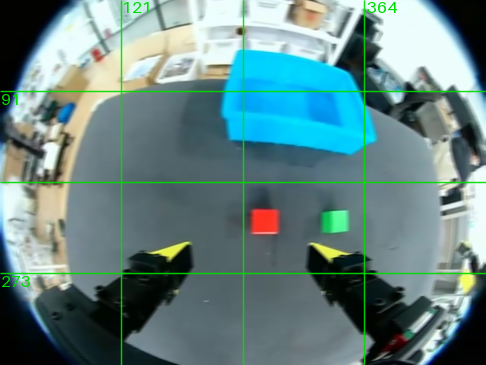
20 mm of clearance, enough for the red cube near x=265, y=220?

Nope.

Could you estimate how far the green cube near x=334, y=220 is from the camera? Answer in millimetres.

194

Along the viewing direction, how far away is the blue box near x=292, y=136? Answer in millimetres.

216

